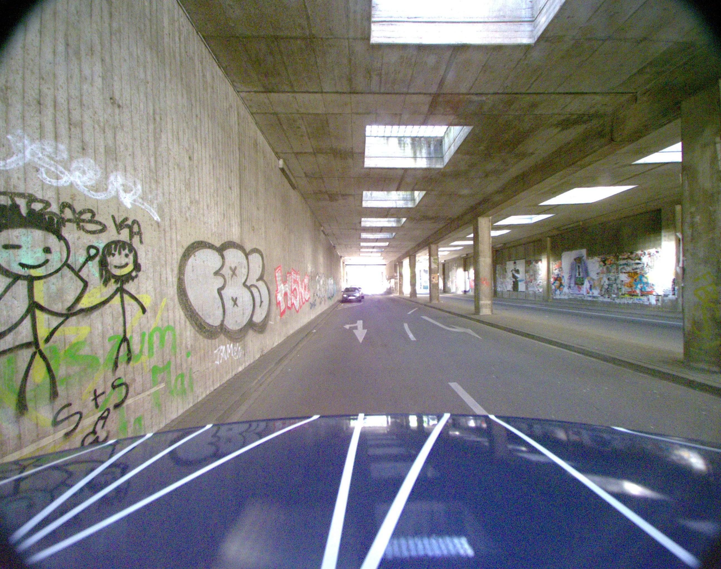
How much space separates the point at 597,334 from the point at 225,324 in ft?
32.1

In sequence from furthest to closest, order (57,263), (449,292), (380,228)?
(449,292), (380,228), (57,263)

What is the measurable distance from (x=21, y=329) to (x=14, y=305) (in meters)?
0.16

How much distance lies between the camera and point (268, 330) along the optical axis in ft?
19.3

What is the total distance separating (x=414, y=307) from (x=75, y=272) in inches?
637

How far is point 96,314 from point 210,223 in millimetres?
2038

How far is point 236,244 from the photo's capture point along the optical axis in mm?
4445

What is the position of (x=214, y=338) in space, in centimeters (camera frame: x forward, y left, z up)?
(371, 216, -75)

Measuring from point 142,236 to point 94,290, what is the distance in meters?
0.71

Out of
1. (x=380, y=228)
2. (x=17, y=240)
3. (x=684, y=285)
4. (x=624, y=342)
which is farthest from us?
(x=380, y=228)

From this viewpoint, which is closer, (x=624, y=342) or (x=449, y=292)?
(x=624, y=342)

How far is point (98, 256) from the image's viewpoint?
2.08 meters

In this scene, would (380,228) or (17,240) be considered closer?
(17,240)

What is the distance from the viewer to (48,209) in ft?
5.74

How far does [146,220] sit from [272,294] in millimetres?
3761

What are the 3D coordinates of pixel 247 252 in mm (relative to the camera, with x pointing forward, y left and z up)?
(4842, 2192, 655)

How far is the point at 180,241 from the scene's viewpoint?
9.97 feet

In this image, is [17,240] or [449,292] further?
[449,292]

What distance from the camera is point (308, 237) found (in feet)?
35.3

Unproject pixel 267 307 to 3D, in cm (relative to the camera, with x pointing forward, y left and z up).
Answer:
(586, 219, -46)

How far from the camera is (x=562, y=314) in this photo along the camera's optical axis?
40.8 feet

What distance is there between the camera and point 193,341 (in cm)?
320

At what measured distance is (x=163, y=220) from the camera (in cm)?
280
